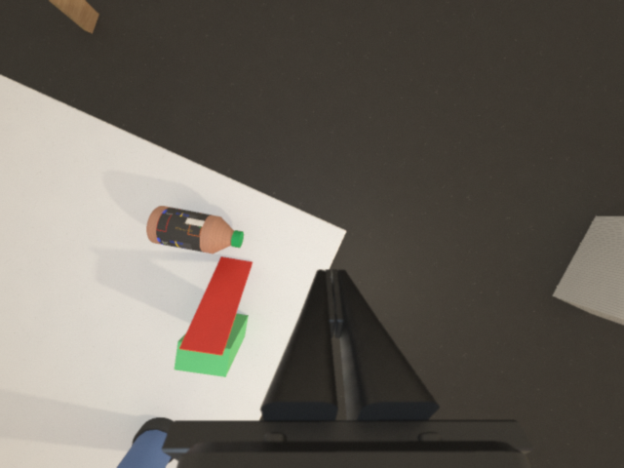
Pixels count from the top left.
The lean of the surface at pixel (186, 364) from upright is 90 deg.
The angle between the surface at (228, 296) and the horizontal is 47 deg.
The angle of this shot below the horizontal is 84 deg.
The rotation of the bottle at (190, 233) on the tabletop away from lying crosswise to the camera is 11 deg.
